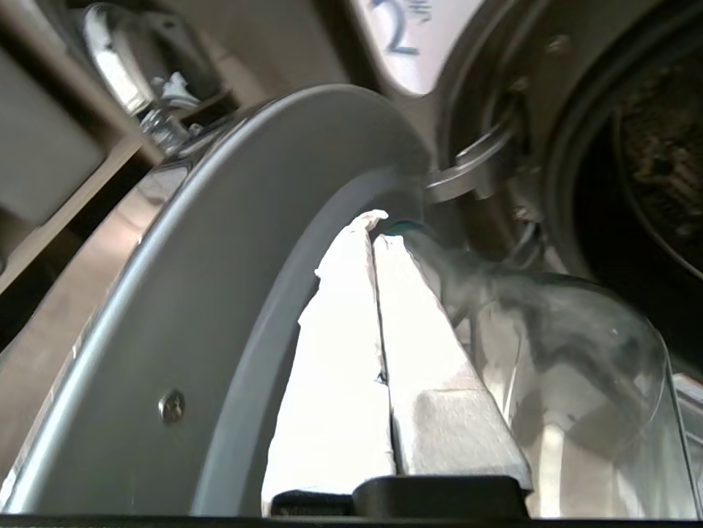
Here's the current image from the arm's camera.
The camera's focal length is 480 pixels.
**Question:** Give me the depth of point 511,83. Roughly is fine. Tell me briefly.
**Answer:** 349 mm from the camera.

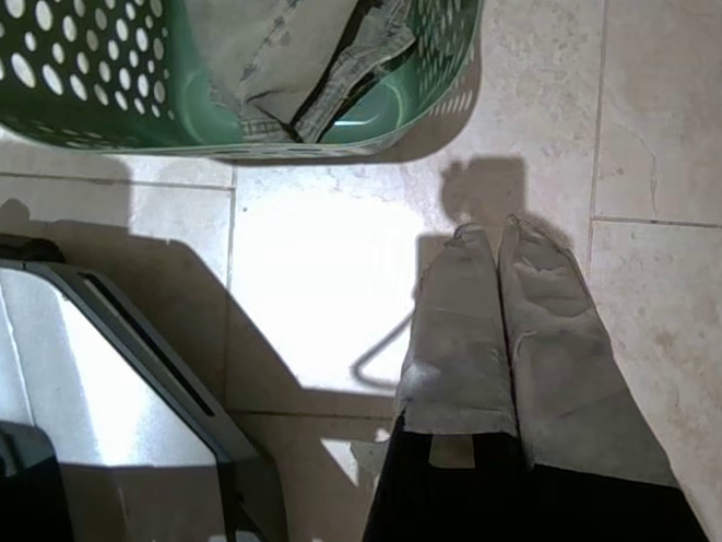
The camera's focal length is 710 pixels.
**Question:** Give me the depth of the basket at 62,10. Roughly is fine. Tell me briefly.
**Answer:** 474 mm from the camera.

